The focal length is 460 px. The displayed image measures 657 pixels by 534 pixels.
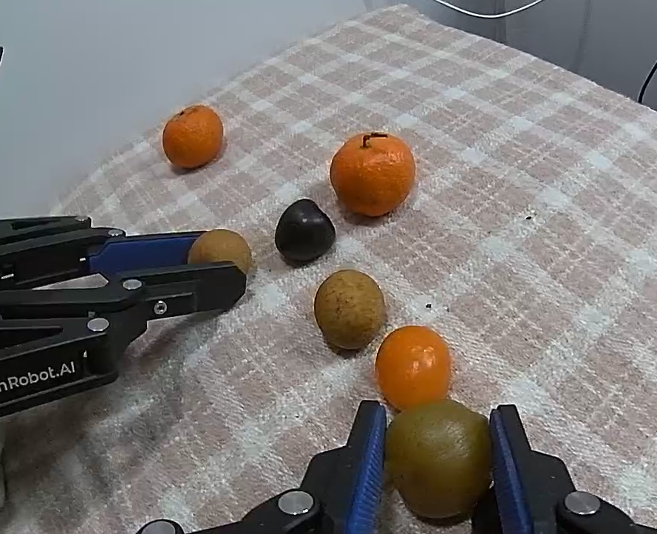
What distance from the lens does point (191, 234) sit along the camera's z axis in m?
0.199

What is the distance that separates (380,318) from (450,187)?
3.16 inches

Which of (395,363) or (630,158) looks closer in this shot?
(395,363)

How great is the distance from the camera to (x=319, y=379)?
0.513 ft

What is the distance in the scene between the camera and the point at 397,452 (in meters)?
0.111

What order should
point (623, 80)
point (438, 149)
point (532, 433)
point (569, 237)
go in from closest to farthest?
point (532, 433) < point (569, 237) < point (438, 149) < point (623, 80)

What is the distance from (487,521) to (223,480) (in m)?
0.087

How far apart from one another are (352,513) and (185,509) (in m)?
0.090

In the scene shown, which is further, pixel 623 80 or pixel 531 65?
pixel 623 80

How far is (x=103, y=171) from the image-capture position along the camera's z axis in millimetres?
301

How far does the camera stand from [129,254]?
0.184m

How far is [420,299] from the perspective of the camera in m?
0.168

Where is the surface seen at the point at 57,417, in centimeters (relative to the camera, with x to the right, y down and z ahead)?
(-13.0, 6.4, 17.6)

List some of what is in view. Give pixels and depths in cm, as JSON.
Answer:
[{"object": "olive-green fruit", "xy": [440, 460], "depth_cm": 10.4}, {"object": "dark plum", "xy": [304, 231], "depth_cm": 18.7}, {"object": "stemmed mandarin", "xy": [372, 176], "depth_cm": 18.5}, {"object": "lone mandarin", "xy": [193, 135], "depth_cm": 25.1}]

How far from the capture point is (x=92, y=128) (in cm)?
29.8

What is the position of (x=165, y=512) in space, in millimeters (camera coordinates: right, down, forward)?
(-62, 83, 138)

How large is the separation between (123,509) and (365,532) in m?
0.115

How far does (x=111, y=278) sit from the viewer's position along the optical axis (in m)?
0.151
